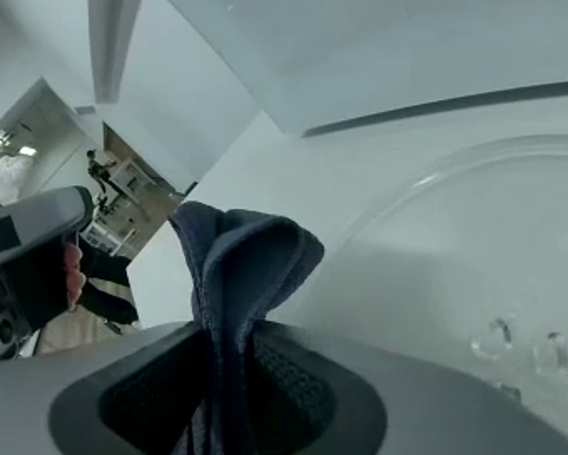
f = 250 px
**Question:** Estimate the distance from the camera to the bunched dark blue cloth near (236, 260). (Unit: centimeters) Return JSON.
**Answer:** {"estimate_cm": 10.1}

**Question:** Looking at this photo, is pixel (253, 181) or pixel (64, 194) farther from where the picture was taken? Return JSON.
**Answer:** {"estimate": "pixel (253, 181)"}

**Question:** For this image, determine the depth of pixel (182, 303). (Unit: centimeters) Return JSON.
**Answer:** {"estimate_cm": 26.4}

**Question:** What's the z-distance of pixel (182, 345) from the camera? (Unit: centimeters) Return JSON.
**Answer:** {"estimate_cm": 7.9}

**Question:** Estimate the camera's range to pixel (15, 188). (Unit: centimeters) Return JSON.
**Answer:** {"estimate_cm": 100.3}

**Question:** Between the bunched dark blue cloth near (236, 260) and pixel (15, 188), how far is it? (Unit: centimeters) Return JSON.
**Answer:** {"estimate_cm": 186.4}

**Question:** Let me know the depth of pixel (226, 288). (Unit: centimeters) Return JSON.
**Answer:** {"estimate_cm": 9.6}

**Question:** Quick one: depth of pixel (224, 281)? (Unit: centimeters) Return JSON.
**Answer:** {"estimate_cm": 9.7}

